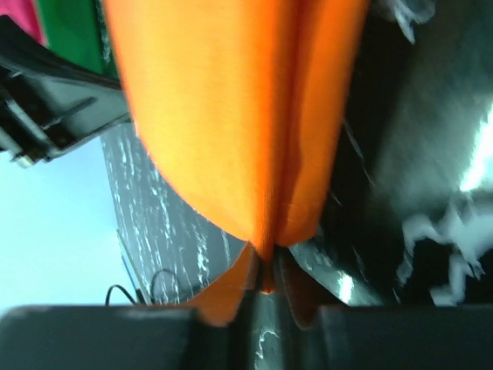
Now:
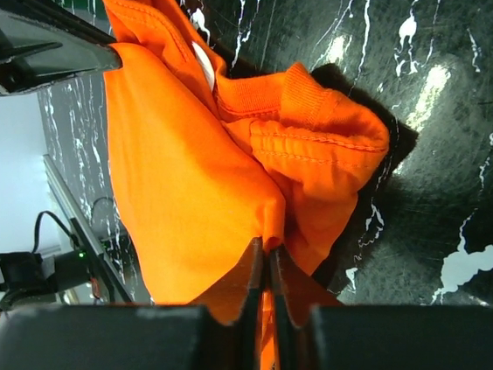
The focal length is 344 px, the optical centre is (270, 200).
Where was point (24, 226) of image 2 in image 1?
[102, 292]
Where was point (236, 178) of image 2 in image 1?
hidden
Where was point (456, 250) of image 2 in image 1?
out of view
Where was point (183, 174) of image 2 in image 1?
hidden
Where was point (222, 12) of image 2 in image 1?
hidden
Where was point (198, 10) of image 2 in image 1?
hidden
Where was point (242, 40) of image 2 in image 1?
hidden
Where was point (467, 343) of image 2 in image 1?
on the gripper
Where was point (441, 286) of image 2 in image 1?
out of view
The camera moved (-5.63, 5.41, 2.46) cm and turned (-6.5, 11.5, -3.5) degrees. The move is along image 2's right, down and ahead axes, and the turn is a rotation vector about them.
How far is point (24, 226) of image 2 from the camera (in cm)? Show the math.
In image 1: (102, 292)
Lens distortion: small
With the camera's turn undone = (102, 292) rotated by (6.5, -11.5, 3.5) degrees = (6, 247)
Parallax in y = 247 − 226 = 21 px
Pixels from centre = 247 − 200 = 47 px
Depth = (focal length × move down − pixels from centre × move ahead) / parallax = (344 × 5.41 − 47 × 2.46) / 21 = (1861.04 − 115.62) / 21 = 1745.42 / 21 = 83.1 cm
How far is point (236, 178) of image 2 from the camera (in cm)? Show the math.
In image 1: hidden, so can't triangulate
Depth by eye ≈ 15.2 cm
